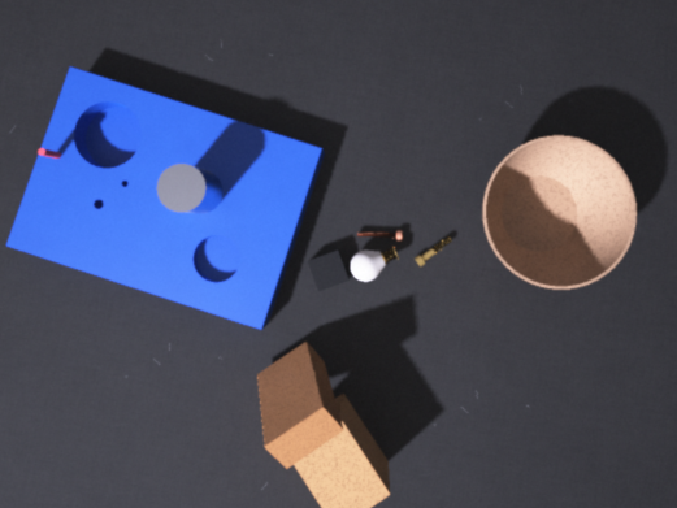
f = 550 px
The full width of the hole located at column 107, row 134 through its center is 0.054 metres.
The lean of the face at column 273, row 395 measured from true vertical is 28 degrees.
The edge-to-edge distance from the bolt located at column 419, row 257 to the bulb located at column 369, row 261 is 0.014 metres.
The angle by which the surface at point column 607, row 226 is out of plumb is 25 degrees.
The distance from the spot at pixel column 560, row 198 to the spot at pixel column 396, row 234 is 0.140 metres.
